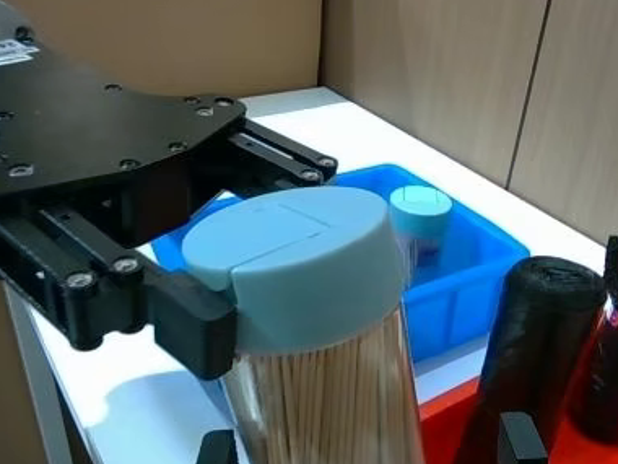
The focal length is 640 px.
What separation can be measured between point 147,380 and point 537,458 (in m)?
0.340

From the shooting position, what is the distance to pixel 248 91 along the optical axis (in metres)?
0.917

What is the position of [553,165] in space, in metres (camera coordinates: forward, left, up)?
(0.650, -0.254, 0.069)

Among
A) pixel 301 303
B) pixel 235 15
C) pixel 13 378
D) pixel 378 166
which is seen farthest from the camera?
pixel 13 378

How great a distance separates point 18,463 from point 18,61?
95.2cm

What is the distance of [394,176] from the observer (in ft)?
1.882

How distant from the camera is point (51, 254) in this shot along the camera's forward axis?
0.145 metres

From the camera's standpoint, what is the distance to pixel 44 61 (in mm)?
213

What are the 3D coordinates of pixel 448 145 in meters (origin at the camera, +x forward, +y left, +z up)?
(0.779, -0.171, 0.106)

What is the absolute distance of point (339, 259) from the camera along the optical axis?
0.136 m

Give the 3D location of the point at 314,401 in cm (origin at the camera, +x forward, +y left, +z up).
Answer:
(14.5, -0.1, -3.9)

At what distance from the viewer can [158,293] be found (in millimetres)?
140

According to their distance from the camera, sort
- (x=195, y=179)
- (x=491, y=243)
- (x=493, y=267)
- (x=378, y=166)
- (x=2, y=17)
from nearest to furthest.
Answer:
(x=195, y=179) → (x=2, y=17) → (x=493, y=267) → (x=491, y=243) → (x=378, y=166)

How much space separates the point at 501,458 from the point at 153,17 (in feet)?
2.477

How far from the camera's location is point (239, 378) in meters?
0.150

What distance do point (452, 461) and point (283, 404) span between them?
23.5 cm

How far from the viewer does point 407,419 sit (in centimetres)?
15.9

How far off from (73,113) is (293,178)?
0.065 meters

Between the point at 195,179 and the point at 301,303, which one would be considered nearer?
the point at 301,303

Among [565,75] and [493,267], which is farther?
[565,75]

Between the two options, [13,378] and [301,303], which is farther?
[13,378]

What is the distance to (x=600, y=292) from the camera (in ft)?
0.874

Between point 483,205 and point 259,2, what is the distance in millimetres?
414
